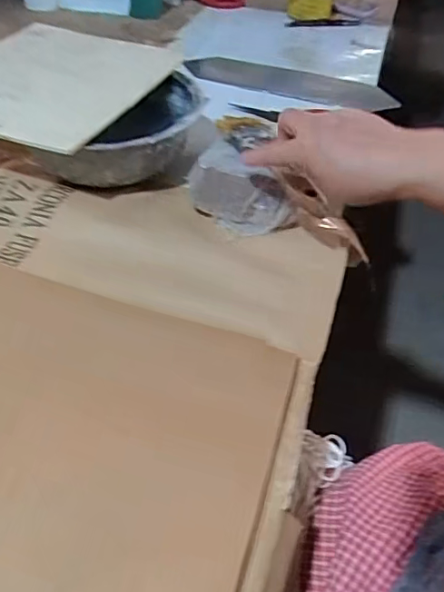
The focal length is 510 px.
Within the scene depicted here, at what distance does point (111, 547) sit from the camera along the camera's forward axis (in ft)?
1.00

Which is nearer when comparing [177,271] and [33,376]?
[33,376]

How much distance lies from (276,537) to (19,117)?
47.1 centimetres

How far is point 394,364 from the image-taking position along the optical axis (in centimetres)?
127.0

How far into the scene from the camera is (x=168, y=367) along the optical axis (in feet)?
1.33

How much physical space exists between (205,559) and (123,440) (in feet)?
0.32

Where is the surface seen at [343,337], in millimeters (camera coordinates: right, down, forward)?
(298, 102, 1270)

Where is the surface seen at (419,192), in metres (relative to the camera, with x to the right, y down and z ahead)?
(0.140, -0.073, 0.369)

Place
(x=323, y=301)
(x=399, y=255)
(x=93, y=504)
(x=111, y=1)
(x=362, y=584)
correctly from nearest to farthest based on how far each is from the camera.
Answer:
(x=93, y=504)
(x=362, y=584)
(x=323, y=301)
(x=111, y=1)
(x=399, y=255)

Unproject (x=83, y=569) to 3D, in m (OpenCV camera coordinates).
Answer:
(-0.082, 0.161, 0.293)

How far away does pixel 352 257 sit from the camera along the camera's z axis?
521 mm

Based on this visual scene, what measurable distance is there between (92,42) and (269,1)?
0.81 metres

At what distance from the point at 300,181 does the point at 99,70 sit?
334 millimetres

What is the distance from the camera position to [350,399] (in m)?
1.21

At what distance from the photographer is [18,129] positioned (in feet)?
1.67

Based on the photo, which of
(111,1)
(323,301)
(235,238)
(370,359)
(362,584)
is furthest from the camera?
(370,359)

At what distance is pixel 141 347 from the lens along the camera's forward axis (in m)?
0.41

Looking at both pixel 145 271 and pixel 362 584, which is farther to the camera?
pixel 145 271

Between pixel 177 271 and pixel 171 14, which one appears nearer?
pixel 177 271

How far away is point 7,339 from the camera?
1.312 ft

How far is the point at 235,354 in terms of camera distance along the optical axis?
415 millimetres

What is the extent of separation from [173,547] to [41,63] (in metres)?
0.60

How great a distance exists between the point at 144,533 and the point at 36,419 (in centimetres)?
11.4
